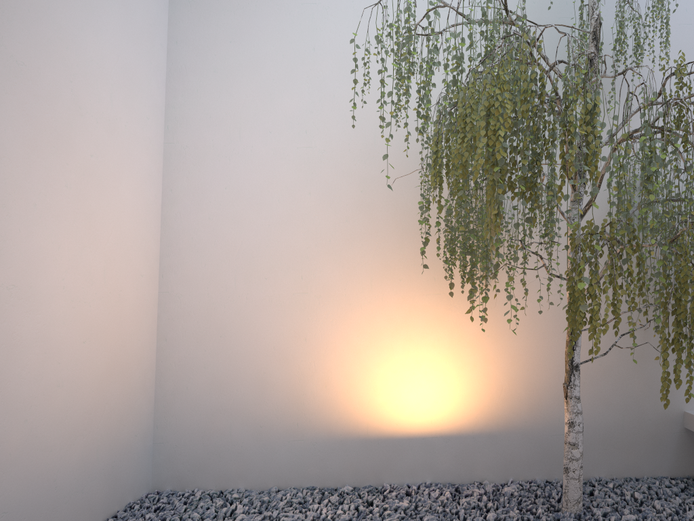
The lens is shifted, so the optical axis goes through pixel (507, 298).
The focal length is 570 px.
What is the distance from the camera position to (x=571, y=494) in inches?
116

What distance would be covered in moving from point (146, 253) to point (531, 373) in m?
2.32

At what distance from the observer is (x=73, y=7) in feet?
8.31

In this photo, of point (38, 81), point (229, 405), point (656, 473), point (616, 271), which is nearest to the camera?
point (616, 271)

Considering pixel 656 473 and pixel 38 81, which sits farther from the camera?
pixel 656 473

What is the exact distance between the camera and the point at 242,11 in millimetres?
3414

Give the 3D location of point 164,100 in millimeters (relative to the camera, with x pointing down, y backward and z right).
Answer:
(-1164, -3349, -2039)

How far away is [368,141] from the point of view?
347 centimetres

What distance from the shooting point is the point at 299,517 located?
286 cm

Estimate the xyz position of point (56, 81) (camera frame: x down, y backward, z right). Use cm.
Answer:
(-93, -244, -195)

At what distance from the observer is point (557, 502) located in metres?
3.16

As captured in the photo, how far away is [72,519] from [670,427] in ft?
10.5

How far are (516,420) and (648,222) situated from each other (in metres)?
1.46

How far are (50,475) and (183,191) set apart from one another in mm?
1659

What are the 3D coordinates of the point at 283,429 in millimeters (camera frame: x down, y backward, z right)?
(771, -3384, -1314)

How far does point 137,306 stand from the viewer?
10.2 ft

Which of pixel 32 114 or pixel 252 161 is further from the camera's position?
pixel 252 161

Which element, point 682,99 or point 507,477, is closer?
point 682,99

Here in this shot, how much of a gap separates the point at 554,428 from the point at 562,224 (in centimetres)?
127

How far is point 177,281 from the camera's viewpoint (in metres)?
3.34

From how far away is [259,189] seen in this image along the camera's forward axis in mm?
3402

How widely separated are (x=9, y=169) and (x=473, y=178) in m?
1.81

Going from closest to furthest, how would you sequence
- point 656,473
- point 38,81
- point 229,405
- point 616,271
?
point 616,271 < point 38,81 < point 229,405 < point 656,473
